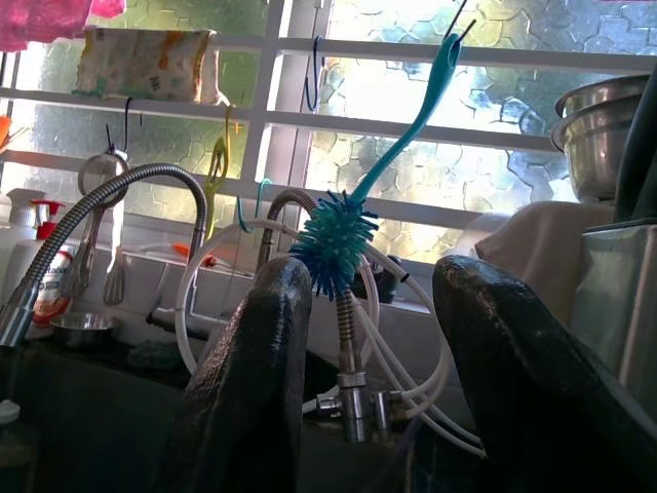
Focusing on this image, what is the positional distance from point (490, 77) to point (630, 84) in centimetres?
25.2

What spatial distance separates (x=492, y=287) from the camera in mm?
74

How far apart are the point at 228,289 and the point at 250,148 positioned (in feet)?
0.649

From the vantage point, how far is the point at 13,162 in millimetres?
664

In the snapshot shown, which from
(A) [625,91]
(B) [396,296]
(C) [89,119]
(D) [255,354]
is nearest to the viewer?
(D) [255,354]

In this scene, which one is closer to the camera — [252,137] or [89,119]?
[252,137]

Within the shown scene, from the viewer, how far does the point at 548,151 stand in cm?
48.6

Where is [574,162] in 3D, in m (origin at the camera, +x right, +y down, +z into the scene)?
(0.241, -0.078, 0.396)

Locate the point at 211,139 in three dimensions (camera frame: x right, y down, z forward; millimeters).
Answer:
(-171, -152, 600)

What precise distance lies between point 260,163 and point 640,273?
0.462m

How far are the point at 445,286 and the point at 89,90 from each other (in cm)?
70.9

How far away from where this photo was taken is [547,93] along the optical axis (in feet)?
1.759

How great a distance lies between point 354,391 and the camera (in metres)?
0.323

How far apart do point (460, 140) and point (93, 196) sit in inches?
16.60

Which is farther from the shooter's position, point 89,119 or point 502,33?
point 89,119

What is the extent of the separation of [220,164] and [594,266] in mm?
469

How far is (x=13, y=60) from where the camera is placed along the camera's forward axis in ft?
2.365

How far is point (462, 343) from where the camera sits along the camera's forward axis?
0.277ft

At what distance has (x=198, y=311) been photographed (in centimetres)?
56.2

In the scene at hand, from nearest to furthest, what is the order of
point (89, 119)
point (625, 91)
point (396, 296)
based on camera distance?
point (625, 91), point (396, 296), point (89, 119)

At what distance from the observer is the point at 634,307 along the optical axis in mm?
205

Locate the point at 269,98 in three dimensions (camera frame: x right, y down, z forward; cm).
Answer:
(-8.2, -20.0, 56.6)
